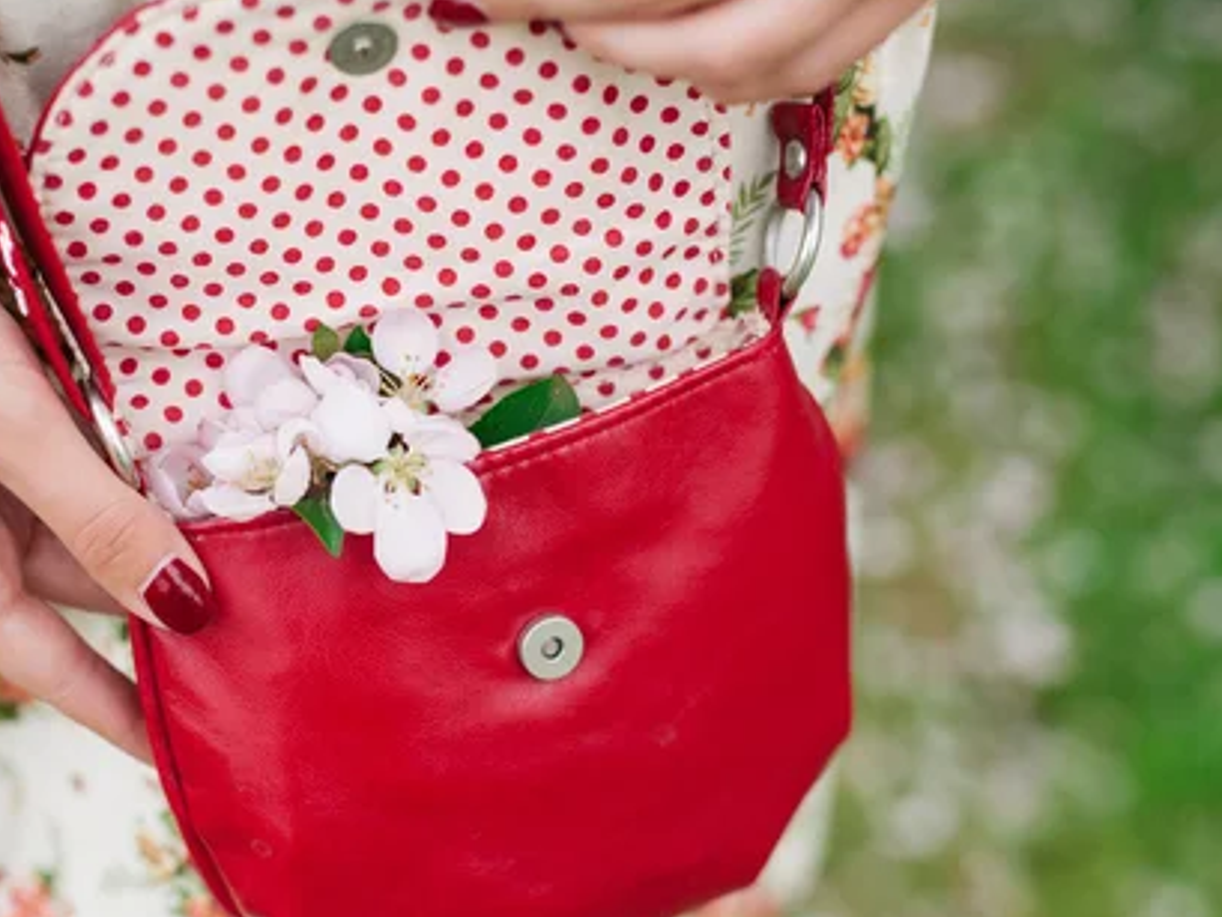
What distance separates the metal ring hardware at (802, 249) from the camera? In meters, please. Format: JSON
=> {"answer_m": 0.639}
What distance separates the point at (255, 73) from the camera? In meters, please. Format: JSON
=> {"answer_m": 0.586}
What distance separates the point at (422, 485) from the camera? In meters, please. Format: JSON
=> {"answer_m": 0.593}
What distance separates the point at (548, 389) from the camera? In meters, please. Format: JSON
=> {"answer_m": 0.618}
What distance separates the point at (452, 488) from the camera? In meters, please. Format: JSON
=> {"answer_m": 0.594}
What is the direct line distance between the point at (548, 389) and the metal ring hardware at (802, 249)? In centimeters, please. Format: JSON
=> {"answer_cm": 7.0}
